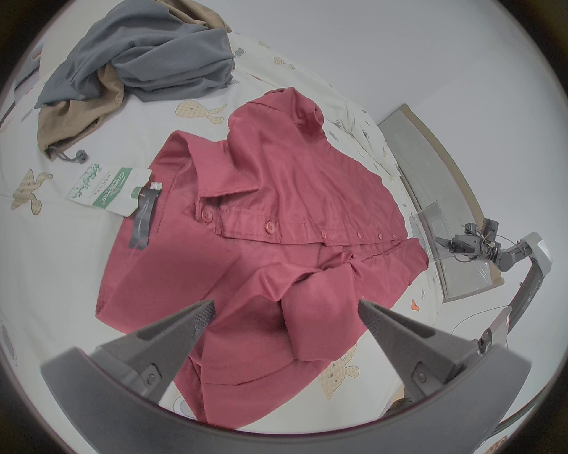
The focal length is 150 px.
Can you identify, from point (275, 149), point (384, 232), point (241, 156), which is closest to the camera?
point (241, 156)

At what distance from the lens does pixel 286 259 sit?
142 millimetres

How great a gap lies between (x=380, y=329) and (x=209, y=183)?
0.140 meters

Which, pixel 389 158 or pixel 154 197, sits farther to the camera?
pixel 389 158

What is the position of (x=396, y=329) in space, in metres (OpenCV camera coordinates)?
(0.049, 0.044, 0.050)

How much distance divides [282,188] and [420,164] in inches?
49.47

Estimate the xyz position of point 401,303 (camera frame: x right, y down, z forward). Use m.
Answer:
(0.259, 0.169, 0.267)

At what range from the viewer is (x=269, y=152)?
0.182m

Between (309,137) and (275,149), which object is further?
(309,137)

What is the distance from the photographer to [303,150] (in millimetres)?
230

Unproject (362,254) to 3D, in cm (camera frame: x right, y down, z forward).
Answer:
(12.9, 4.5, 23.4)

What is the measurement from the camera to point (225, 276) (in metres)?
0.103

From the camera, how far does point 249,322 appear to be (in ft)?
0.302

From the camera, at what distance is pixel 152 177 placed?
109 mm

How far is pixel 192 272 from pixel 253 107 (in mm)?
227

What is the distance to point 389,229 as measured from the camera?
35.5cm

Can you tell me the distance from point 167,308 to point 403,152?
147.3 centimetres

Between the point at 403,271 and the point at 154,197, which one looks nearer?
the point at 154,197

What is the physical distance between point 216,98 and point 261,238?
27.1cm

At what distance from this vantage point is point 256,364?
0.079 meters

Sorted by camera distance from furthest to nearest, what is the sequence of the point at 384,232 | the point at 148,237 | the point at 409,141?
the point at 409,141 > the point at 384,232 > the point at 148,237

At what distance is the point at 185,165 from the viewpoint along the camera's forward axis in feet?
0.426

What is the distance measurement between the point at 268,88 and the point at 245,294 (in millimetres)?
516
